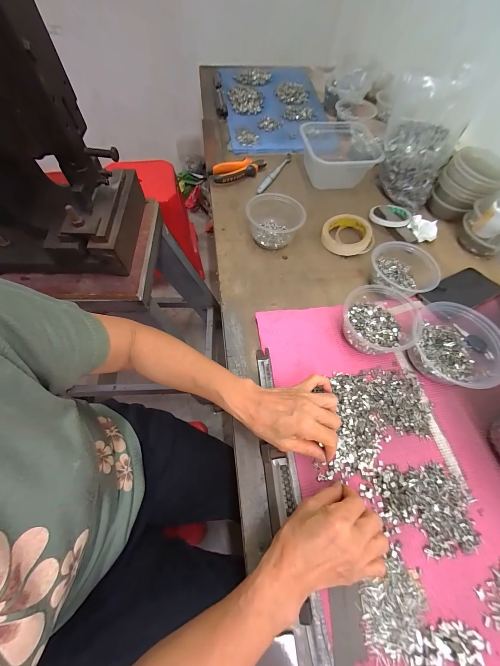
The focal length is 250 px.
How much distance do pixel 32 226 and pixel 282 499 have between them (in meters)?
0.634

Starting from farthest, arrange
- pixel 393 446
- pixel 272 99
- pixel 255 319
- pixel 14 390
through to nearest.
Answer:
pixel 272 99 → pixel 255 319 → pixel 393 446 → pixel 14 390

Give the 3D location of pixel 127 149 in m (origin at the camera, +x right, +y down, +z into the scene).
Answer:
(-0.628, -0.948, 1.296)

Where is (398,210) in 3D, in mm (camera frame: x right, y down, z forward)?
(346, -285, 586)

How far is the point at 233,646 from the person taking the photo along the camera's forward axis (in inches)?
8.53

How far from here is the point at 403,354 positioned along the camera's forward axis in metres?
0.412

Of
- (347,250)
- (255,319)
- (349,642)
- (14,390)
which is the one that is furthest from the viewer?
(347,250)

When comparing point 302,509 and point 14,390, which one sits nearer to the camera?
point 14,390

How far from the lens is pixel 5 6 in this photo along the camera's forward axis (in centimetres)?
26.8

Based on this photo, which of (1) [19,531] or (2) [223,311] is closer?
(1) [19,531]

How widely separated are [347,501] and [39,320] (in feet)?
1.185

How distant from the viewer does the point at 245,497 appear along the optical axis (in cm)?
32.3

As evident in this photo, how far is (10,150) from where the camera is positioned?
35.9 cm

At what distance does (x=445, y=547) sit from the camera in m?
0.299

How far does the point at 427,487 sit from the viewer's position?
322mm

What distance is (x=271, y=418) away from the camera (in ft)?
0.973

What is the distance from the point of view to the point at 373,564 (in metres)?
0.254

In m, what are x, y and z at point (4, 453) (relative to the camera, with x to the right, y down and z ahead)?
(-0.192, 0.094, 0.195)

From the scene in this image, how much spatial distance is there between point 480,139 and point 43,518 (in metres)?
0.958

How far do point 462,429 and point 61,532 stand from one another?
515 mm

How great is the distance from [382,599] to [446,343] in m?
0.361

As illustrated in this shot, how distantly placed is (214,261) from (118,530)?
1.355 meters
